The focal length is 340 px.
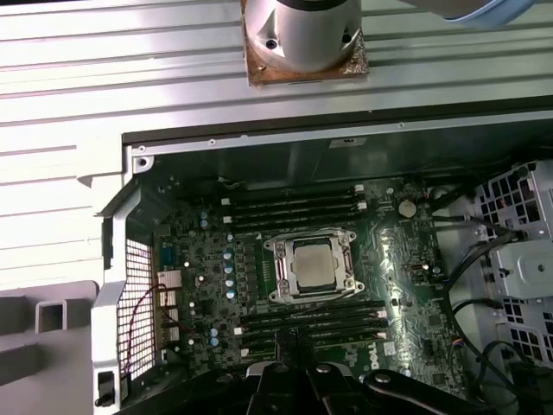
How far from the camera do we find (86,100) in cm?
43.1

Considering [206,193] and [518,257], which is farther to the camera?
[206,193]

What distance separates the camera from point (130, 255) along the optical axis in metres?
0.286

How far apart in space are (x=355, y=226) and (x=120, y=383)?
0.883 feet

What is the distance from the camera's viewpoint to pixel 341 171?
1.189ft

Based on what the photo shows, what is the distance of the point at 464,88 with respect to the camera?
0.445 metres

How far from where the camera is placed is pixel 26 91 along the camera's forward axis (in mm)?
432

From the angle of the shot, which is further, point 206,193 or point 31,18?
point 31,18

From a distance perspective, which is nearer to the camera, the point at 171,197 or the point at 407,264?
the point at 171,197

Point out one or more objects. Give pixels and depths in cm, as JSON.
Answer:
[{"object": "square silver-topped cpu", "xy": [313, 263], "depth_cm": 36.7}]

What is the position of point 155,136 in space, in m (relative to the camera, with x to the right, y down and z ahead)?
(-0.084, -0.053, 0.242)

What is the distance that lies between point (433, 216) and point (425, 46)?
236 millimetres

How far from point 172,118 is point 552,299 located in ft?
1.469

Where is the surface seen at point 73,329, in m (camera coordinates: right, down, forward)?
(-0.216, 0.127, 0.364)

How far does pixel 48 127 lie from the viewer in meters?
0.422

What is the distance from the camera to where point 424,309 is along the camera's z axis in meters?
0.367

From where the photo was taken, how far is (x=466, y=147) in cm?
31.4

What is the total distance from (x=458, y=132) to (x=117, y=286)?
277 mm
